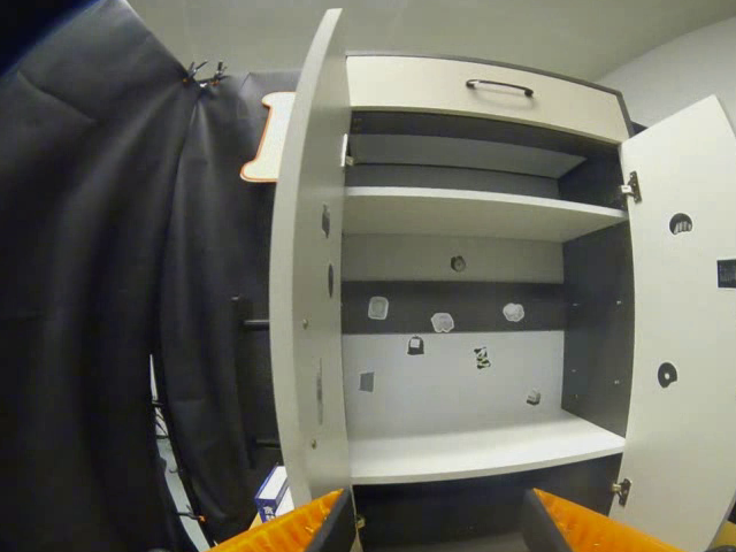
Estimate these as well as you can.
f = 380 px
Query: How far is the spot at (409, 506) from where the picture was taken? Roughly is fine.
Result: 59 centimeters
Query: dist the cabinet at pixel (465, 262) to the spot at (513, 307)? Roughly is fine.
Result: 15 centimeters
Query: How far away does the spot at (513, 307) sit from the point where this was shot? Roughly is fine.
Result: 72 centimeters
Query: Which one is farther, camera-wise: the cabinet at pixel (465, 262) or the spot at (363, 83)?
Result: the cabinet at pixel (465, 262)
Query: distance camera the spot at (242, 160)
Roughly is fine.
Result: 79 centimeters
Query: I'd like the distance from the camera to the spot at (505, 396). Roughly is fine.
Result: 69 centimeters
